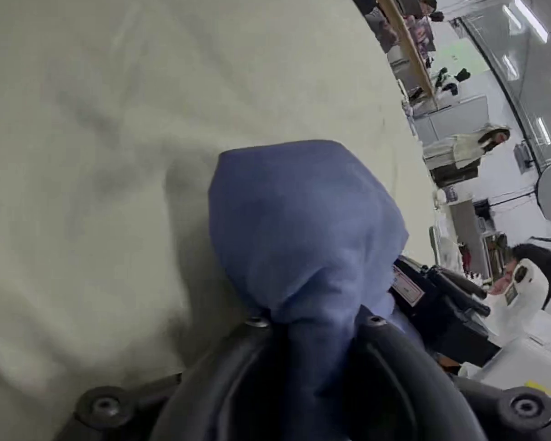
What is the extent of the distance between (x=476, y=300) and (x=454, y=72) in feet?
16.859

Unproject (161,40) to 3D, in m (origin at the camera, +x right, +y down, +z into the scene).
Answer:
(-0.058, -0.082, 0.096)

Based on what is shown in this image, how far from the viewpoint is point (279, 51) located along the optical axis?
17.8 cm

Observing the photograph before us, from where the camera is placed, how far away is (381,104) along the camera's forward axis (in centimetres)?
42.6

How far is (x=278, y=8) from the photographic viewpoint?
194 millimetres

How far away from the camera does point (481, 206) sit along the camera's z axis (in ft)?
15.255

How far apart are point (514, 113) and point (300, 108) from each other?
725.5 centimetres

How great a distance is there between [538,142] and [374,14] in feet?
18.685

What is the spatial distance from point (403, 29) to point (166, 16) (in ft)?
5.558

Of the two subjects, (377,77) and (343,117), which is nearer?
(343,117)

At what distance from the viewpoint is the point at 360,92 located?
33.6cm

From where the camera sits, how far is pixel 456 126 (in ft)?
13.076

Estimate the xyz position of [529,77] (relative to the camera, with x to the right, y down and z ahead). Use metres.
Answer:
(6.176, -3.425, 3.490)

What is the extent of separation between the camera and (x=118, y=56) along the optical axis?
0.079m

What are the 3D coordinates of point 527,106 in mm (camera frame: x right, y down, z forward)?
(6077, -2669, 3767)

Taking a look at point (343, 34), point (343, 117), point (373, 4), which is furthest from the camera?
point (373, 4)

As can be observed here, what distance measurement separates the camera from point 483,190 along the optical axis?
4.690m

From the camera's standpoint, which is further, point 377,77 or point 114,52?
point 377,77

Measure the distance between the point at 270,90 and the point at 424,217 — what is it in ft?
1.688

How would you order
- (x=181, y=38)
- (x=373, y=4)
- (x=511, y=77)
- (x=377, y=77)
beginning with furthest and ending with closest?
(x=511, y=77) > (x=373, y=4) > (x=377, y=77) > (x=181, y=38)

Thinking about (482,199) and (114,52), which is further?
(482,199)

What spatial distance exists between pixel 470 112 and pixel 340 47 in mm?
5102

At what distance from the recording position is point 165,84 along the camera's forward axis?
9.7 cm
